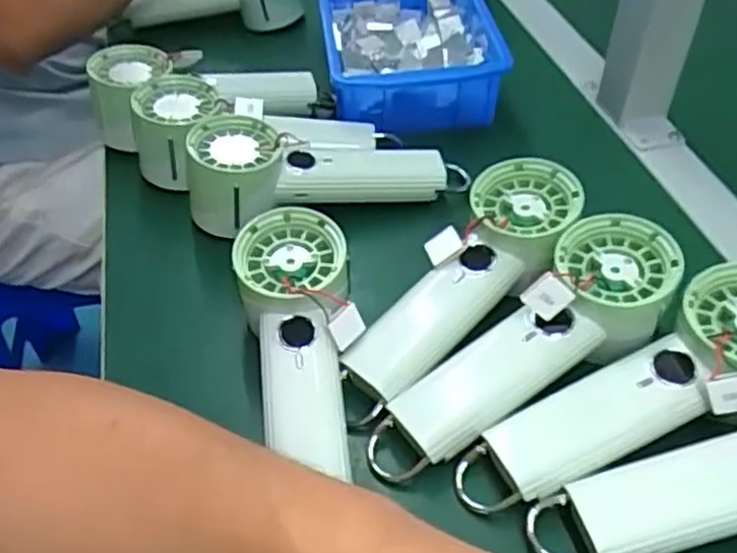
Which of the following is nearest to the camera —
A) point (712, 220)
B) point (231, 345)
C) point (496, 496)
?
point (496, 496)

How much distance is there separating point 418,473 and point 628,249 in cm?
16.7

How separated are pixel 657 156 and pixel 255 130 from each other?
12.16 inches

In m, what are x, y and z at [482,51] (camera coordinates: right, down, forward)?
(0.091, -0.181, 0.578)

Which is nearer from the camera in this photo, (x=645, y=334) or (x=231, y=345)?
(x=645, y=334)

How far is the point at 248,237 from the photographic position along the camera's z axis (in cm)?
40.4

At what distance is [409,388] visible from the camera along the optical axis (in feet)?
1.240

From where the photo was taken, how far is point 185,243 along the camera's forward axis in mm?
488

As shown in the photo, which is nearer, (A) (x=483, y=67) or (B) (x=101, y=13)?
(A) (x=483, y=67)

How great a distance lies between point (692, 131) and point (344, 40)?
11.86 inches

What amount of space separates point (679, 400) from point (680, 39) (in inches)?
11.47

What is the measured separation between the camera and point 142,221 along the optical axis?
0.515 metres

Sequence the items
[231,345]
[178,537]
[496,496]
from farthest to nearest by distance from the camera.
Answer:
[231,345], [496,496], [178,537]

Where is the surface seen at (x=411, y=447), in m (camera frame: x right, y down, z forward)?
(0.022, 0.090, 0.377)

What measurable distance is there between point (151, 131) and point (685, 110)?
41.5 centimetres

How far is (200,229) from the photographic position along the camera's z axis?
1.590 feet

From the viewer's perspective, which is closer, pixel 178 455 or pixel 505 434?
pixel 178 455

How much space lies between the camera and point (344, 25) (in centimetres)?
64.2

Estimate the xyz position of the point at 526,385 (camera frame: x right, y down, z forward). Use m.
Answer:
(0.081, 0.056, 0.373)

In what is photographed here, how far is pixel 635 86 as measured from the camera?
21.64 inches

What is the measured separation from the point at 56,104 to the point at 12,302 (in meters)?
0.268

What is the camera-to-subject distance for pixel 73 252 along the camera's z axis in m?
0.778

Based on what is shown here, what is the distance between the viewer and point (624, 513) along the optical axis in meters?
0.329
